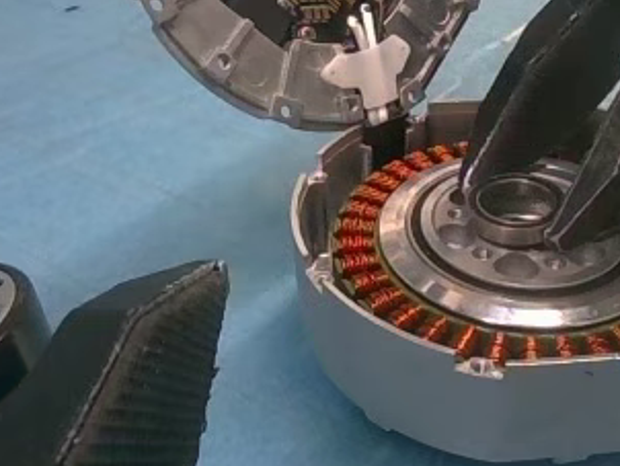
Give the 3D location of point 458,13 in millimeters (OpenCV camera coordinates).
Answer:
(36, -53, 192)

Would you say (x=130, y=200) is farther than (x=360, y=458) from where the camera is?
Yes

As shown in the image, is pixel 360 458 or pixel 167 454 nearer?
pixel 167 454

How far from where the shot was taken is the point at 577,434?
0.135 m

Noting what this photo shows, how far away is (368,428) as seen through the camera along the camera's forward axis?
0.158 metres

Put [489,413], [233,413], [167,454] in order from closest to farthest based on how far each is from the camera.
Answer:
[167,454]
[489,413]
[233,413]

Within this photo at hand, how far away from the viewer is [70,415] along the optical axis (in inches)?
2.72

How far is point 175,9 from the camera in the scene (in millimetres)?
161

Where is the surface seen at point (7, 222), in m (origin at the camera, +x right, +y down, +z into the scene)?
(-0.079, -0.003, 0.225)

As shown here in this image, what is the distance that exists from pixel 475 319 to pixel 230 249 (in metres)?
0.086

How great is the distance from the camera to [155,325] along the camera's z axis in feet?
0.273

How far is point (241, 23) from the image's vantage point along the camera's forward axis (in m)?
0.167

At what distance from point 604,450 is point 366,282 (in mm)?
52

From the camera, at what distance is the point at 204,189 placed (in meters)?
0.233

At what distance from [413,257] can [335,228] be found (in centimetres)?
1.9

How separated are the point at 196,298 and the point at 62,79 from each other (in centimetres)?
22.6

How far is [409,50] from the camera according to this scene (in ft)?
0.608

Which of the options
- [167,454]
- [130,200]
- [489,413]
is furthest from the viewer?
[130,200]

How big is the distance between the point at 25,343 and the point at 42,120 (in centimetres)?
14.1

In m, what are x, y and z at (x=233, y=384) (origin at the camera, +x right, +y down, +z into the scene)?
(-0.015, 0.031, 0.170)

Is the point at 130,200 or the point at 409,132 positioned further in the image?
the point at 130,200

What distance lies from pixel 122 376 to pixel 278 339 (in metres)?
0.107

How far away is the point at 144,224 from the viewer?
220mm
